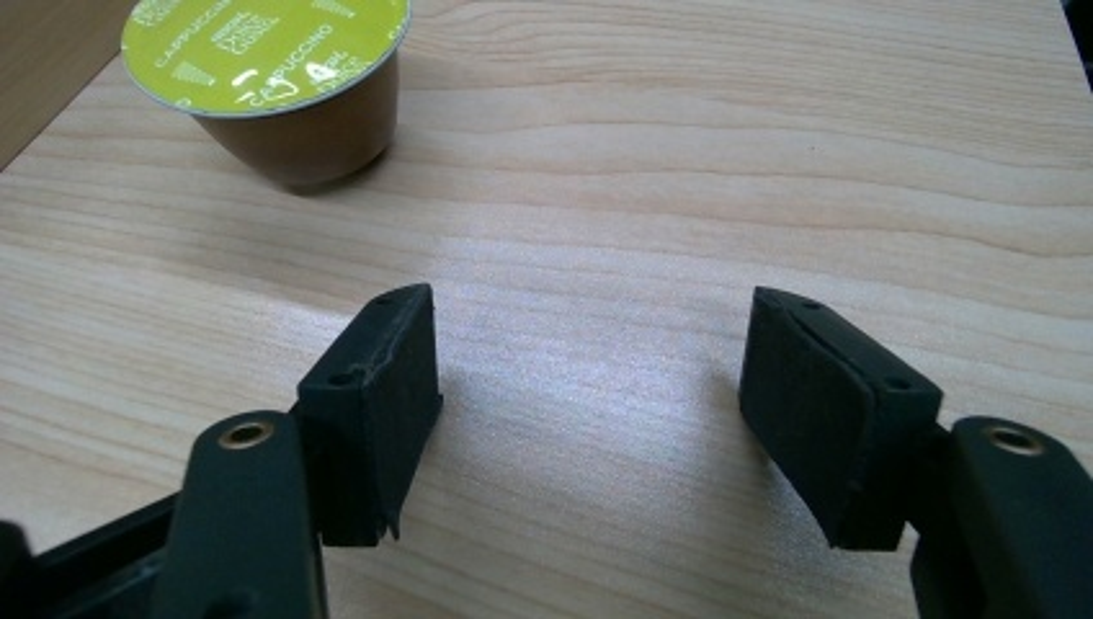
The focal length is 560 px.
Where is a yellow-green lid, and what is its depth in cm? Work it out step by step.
Position in the image: (225, 58)
Edges: (125, 58), (385, 58)
Size in pixels = 385 - 125 = 260 px
Physical size ≈ 4.7 cm
Depth = focal length · physical size / size in pixels = 560 · 4.7 / 260 = 10.1 cm
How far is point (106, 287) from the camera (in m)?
0.119
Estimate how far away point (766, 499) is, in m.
0.098
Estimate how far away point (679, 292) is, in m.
0.118
